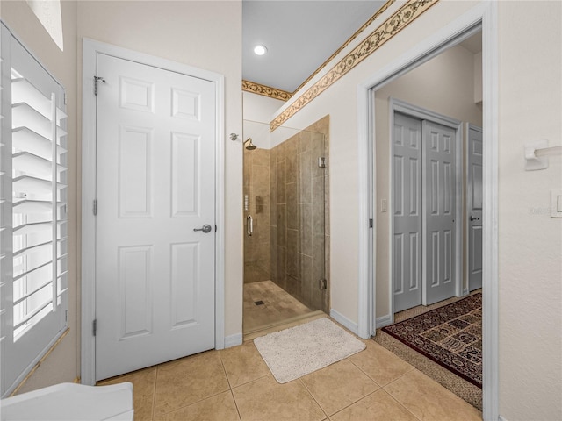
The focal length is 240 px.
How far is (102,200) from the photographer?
4.74 feet

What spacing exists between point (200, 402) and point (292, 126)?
282 centimetres

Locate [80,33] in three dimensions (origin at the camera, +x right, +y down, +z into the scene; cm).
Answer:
(-120, -106, 141)

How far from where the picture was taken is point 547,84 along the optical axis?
99cm

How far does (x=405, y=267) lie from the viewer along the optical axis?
240cm

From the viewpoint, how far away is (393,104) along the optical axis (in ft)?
7.13

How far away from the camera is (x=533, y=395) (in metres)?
1.03

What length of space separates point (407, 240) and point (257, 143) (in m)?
1.82

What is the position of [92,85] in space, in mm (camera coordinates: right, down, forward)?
(-1135, -754, 1419)

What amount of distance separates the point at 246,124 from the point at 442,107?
2.13 meters

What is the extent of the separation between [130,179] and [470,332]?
289cm

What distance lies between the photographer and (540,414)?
1.01 meters

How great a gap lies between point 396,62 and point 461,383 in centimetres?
213

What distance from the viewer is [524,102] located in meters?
1.05

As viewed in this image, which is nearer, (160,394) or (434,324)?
(160,394)

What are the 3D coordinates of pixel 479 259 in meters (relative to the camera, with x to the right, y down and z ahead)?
(2.43, 0.60, 2.89)

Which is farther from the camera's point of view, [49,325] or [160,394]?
[160,394]

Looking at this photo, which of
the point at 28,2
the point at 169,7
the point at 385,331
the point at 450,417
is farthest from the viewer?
the point at 385,331

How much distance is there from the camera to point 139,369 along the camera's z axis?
5.08 ft

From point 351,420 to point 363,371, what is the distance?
397 millimetres

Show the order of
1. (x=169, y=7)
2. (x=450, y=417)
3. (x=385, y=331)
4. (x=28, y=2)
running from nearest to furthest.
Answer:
(x=28, y=2) < (x=450, y=417) < (x=169, y=7) < (x=385, y=331)

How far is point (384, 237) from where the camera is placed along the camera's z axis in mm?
2111
